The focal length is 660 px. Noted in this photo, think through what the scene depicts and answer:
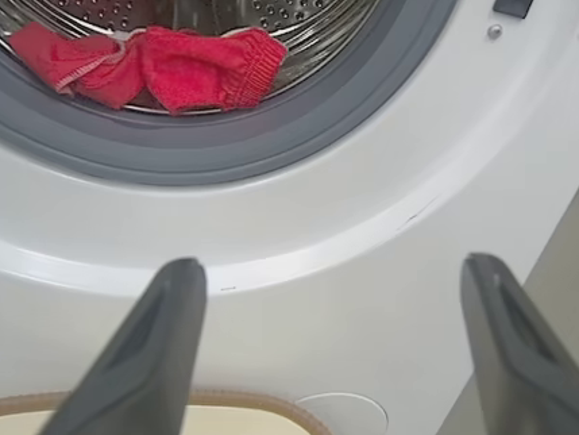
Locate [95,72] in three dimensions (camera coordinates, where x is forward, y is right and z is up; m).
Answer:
(0.460, -0.133, 0.099)

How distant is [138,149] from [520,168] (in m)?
0.255

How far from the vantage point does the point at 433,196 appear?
0.452 metres

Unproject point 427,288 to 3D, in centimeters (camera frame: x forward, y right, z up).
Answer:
(49.8, 10.6, -5.6)

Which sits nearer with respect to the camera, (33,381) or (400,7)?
(400,7)

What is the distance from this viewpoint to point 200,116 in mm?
473

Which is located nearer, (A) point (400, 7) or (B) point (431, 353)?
(A) point (400, 7)

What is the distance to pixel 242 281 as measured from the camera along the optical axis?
18.91 inches

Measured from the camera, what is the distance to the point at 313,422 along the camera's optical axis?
20.36 inches

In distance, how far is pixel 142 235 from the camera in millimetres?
466

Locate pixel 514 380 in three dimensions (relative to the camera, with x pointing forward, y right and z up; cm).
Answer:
(7.9, 2.8, -2.0)

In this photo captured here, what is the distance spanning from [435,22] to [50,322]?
13.10 inches

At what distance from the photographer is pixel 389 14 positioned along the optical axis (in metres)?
0.402

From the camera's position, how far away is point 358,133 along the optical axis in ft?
1.443

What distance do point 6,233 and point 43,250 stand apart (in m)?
0.027

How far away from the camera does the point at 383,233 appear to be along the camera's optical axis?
1.525 feet

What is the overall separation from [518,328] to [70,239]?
16.37 inches

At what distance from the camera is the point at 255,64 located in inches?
18.24

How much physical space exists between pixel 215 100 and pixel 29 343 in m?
0.222

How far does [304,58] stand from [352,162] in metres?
0.082
